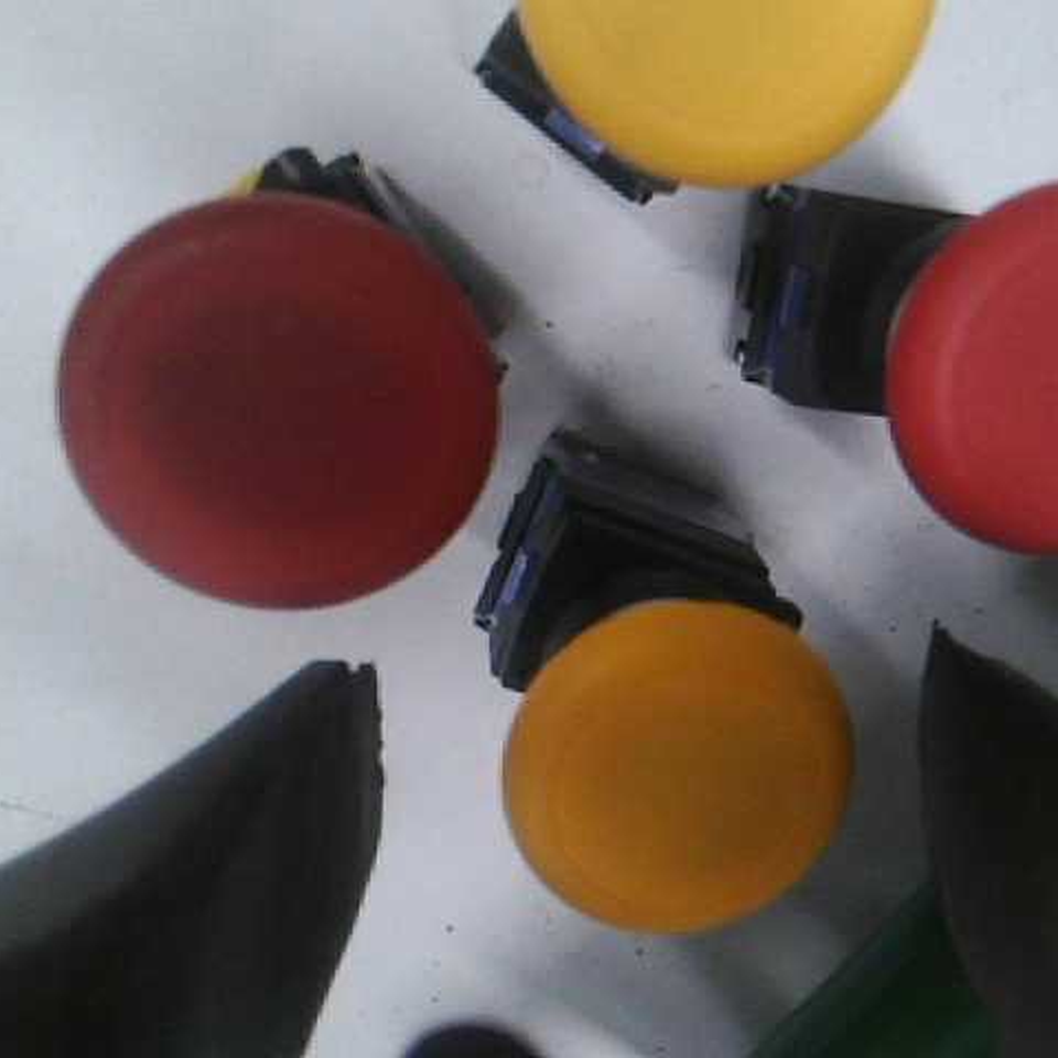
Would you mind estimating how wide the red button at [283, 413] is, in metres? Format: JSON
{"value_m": 0.038}
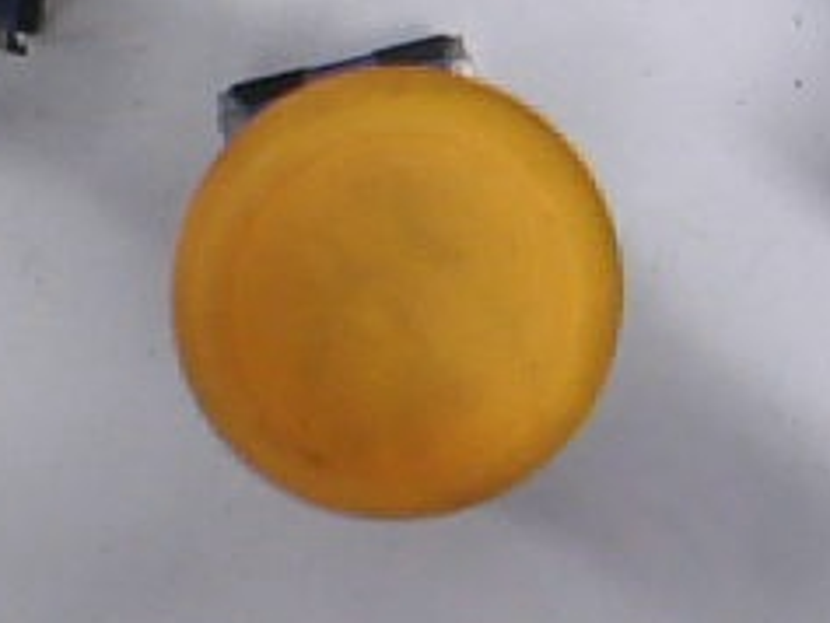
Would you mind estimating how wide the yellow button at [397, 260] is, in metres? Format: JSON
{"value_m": 0.037}
